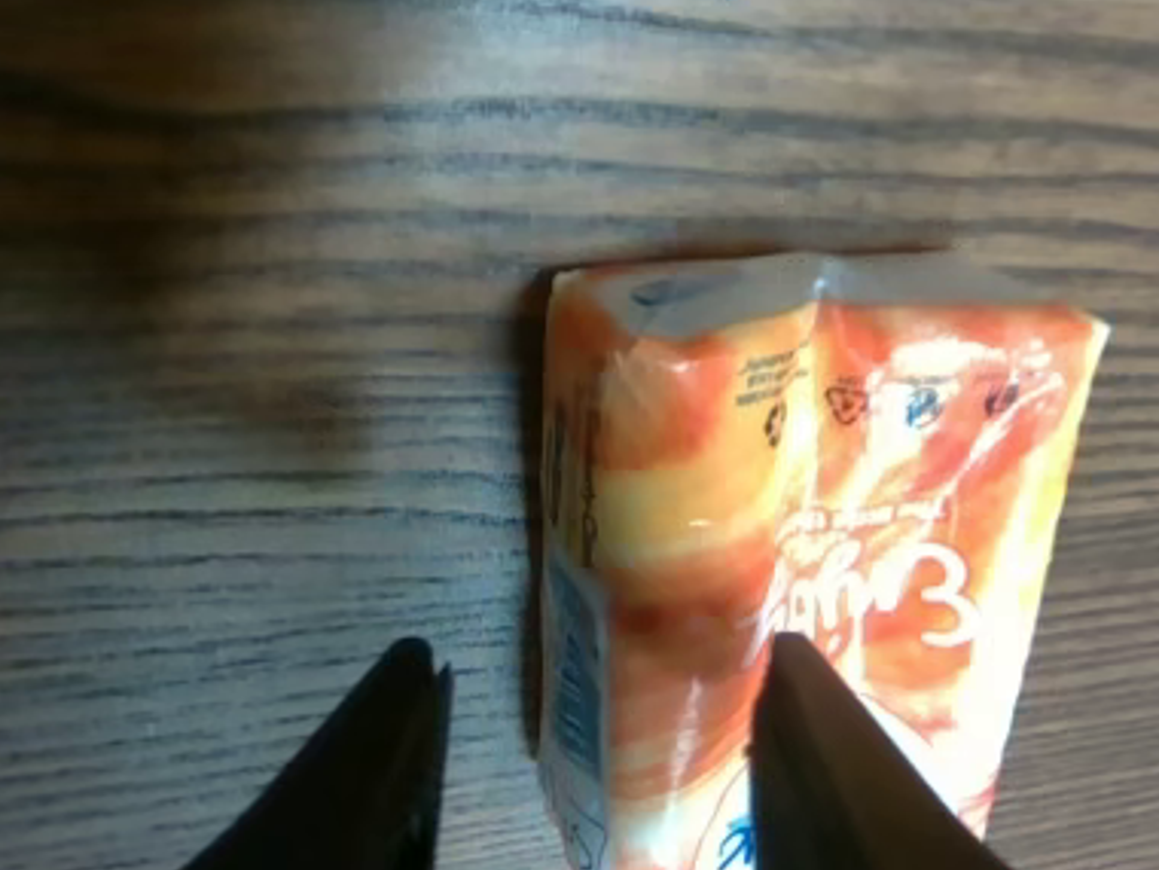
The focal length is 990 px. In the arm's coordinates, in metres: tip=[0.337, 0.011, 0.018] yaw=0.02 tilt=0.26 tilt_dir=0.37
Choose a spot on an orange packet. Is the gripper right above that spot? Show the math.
Orange packet: at (828, 520)
Spot straight below the gripper: (573, 688)
Error right in the picture: about 0.024 m
Error up in the picture: about 0.017 m
Picture right, in the arm's axes = (cos(yaw), sin(yaw)) = (cos(0.02), sin(0.02)) = (1.000, 0.020)
Picture up, in the arm's axes = (-sin(yaw), cos(yaw)) = (-0.020, 1.000)
Move = error right * picture right + error up * picture up = 0.024 * (1.000, 0.020) + 0.017 * (-0.020, 1.000) = (0.024, 0.017) m
Target = tip + move = (0.337, 0.011) + (0.024, 0.017) = (0.361, 0.028) m
Distance to move = sqrt(0.024^2 + 0.017^2) = 0.029 m
Lined up (within 0.02 m)? 0.029 >= 0.02, so no
